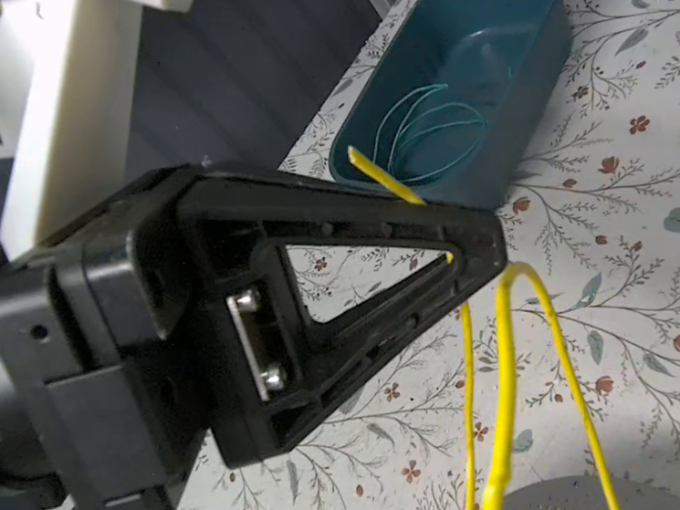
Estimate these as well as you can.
Input: How much distance separates the camera from the spot at pixel (517, 195)?
Output: about 19.0 in
Input: the spot at pixel (10, 338) further than 2.6 in from cam
(yes/no)
Output: yes
Input: depth from camera for the spot at pixel (455, 497)
Output: about 15.1 in
Input: If I'm looking through this camera, how far away is the spot at pixel (152, 392)?
Output: about 5.4 in
Input: At what distance from the camera does the spot at pixel (164, 327) appear?
Output: about 5.2 in
Input: For the spot at pixel (305, 365) and the spot at pixel (153, 473), how much farther from the camera is the first?
Output: about 1.2 in
Input: Let me check the distance from the spot at pixel (152, 392) to the spot at pixel (164, 327).
Output: about 0.6 in
